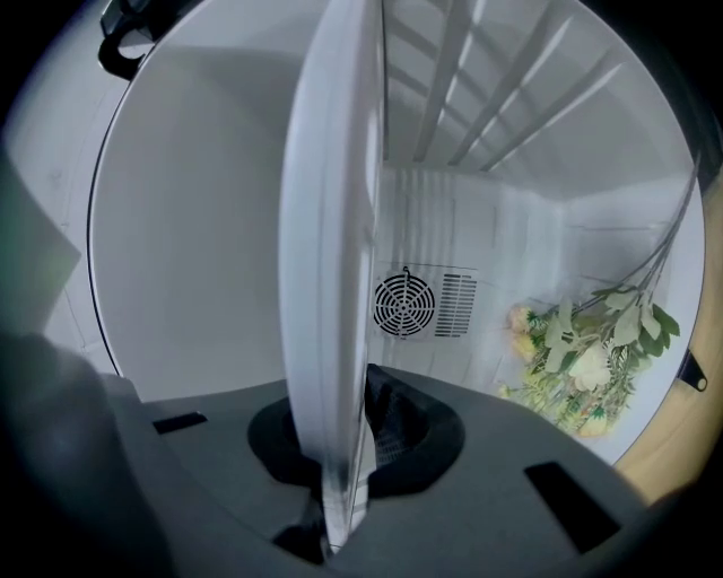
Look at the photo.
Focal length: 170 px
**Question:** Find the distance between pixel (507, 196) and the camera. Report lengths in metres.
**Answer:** Estimated at 0.178 metres.

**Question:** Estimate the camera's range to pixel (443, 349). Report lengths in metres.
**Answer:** Depth: 0.232 metres.

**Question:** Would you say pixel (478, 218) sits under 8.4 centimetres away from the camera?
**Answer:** no

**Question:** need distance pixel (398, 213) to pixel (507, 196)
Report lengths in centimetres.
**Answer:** They're about 16.3 centimetres apart.

